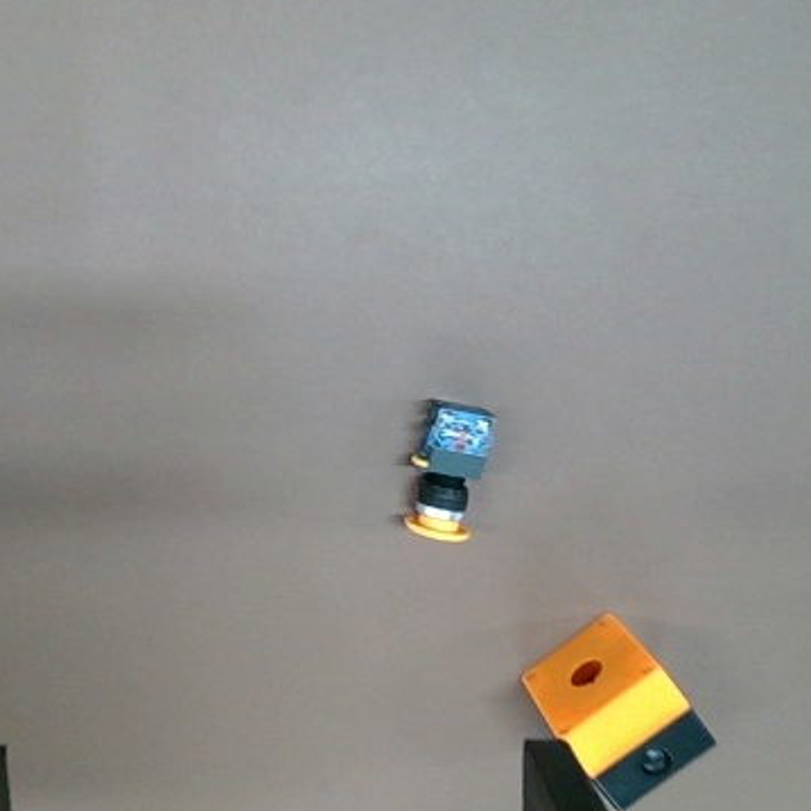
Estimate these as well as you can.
end effector lateral offset to the orange block @ (617, 703) ... 7.0 inches right
